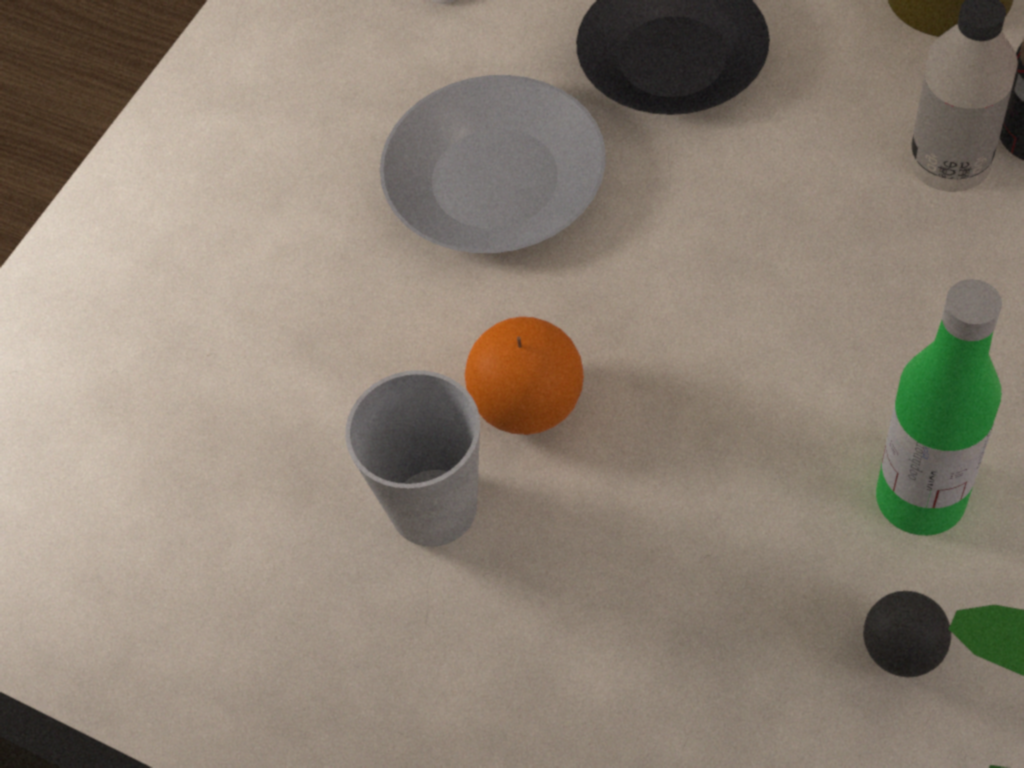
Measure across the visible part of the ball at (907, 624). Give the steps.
Actual size ≈ 5.2 cm
Opposite edges: (907, 591), (907, 676)
Size in the image = 676 - 591 = 85 px
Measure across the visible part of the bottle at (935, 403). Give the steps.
Actual size ≈ 5.8 cm
Opposite edges: (897, 391), (993, 422)
Size in the image = √((993 - 897)² + (422 - 391)²) = 101 px
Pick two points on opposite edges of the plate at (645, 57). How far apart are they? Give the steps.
Actual size ≈ 14.7 cm
Opposite edges: (578, 57), (766, 57)
Size in the image = 766 - 578 = 188 px
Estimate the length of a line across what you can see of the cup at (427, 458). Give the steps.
Actual size ≈ 8.1 cm
Opposite edges: (352, 458), (478, 458)
Size in the image = 478 - 352 = 126 px
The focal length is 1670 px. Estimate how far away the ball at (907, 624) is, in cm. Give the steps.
Depth = focal length · actual size / size in the image = 1670 · 5.2 / 85 = 102.2 cm
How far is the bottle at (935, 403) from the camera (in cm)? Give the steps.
Depth = focal length · actual size / size in the image = 1670 · 5.8 / 101 = 95.9 cm
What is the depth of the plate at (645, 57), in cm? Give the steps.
Depth = focal length · actual size / size in the image = 1670 · 14.7 / 188 = 130.6 cm
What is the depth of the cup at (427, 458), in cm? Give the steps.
Depth = focal length · actual size / size in the image = 1670 · 8.1 / 126 = 107.4 cm
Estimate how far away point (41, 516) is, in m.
1.165
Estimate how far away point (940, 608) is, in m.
1.030
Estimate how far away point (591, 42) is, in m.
1.331
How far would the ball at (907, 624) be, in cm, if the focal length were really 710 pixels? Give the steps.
Depth = focal length · actual size / size in the image = 710 · 5.2 / 85 = 43.4 cm
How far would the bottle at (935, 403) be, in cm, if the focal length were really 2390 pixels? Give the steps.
Depth = focal length · actual size / size in the image = 2390 · 5.8 / 101 = 137.2 cm
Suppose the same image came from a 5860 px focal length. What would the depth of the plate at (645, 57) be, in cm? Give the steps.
Depth = focal length · actual size / size in the image = 5860 · 14.7 / 188 = 458.2 cm
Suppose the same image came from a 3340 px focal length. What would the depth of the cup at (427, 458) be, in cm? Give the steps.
Depth = focal length · actual size / size in the image = 3340 · 8.1 / 126 = 214.7 cm
